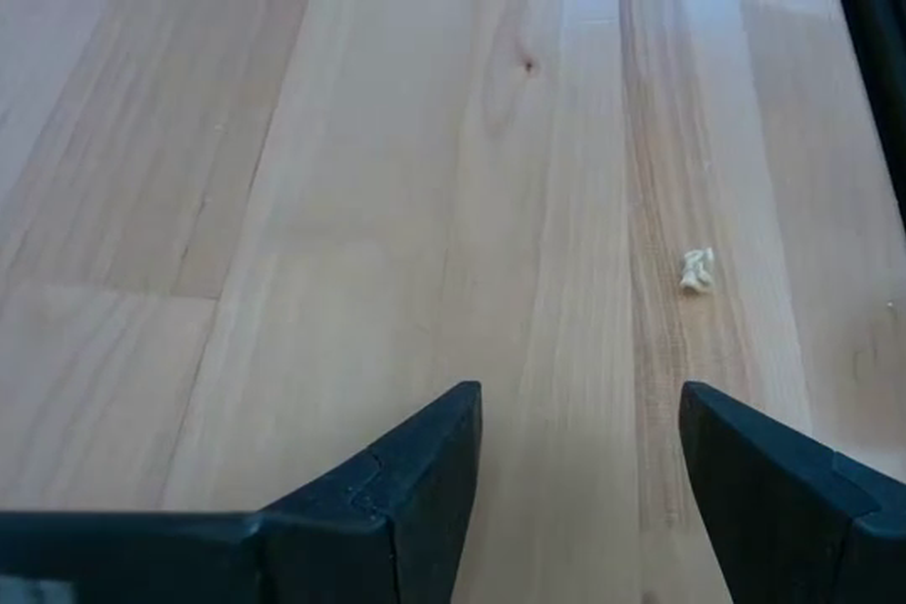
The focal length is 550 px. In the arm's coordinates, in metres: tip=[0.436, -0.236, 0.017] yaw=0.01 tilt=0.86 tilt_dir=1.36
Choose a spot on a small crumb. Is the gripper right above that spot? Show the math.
Small crumb: pixel (700, 267)
Going straight down, the gripper lands at: (557, 421)
Offset right in the image ~ 0.040 m
Offset up in the image ~ 0.044 m
Image right, in the arm's axes = (cos(yaw), sin(yaw)) = (cos(0.01), sin(0.01)) = (1.000, 0.010)
Image up, in the arm's axes = (-sin(yaw), cos(yaw)) = (-0.010, 1.000)
Move = offset right * image right + offset up * image up = 0.040 * (1.000, 0.010) + 0.044 * (-0.010, 1.000) = (0.040, 0.044) m
New position = tip + move = (0.436, -0.236) + (0.040, 0.044) = (0.476, -0.192) m
Distance to move = sqrt(0.040**2 + 0.044**2) = 0.059 m
Lined up (within 0.02 m)? 0.059 >= 0.02, so no
